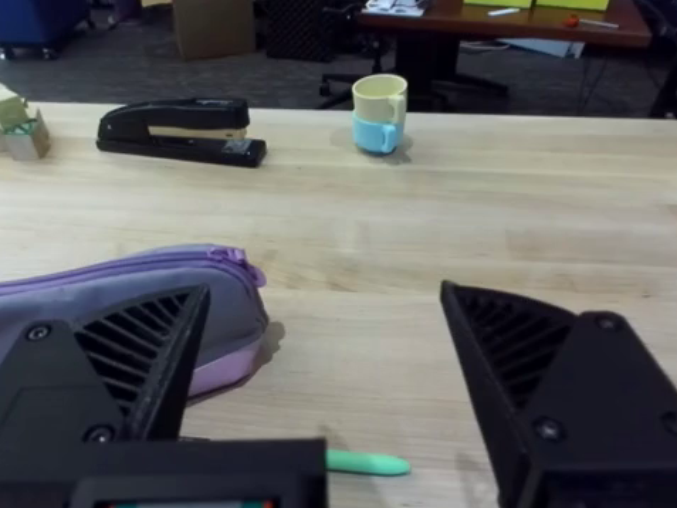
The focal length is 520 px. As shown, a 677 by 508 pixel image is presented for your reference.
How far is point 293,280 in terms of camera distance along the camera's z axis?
0.411m

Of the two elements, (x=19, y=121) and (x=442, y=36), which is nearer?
(x=19, y=121)

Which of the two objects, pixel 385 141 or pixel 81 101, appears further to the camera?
pixel 81 101

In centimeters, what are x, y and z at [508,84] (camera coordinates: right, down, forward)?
(89.8, -89.9, 277.0)

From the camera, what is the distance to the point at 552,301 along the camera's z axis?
40.0 cm

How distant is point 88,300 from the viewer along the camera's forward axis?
272 millimetres

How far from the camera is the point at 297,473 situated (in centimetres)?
9.2

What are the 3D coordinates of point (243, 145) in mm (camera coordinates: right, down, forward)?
(-100, -114, 540)

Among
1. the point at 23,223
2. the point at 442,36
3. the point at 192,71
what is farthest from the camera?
the point at 192,71

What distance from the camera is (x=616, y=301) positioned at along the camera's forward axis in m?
0.401

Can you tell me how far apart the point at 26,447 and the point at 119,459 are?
2.3 centimetres

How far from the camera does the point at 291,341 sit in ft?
1.196

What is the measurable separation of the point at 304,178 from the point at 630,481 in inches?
17.56

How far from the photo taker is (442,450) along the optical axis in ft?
1.005

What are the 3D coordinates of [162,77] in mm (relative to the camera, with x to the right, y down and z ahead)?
(-1029, -1035, 2981)

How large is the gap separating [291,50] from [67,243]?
116.53 inches

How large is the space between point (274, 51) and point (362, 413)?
3.163 meters

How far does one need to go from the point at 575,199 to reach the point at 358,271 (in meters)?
0.234

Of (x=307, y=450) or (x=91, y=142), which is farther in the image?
(x=91, y=142)

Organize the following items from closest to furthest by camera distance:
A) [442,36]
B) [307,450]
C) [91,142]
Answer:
[307,450] < [91,142] < [442,36]

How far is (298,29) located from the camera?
119.37 inches

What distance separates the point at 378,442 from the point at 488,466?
6.3cm

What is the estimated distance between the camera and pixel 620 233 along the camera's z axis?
1.526 feet
